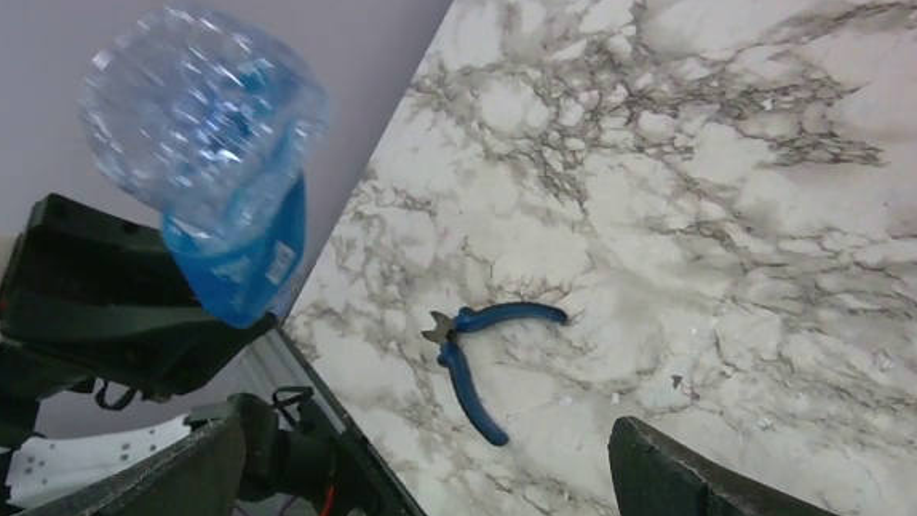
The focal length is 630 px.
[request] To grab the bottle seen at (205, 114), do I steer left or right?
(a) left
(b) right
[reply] (a) left
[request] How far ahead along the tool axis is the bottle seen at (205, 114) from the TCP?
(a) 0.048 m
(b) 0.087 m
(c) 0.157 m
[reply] (b) 0.087 m
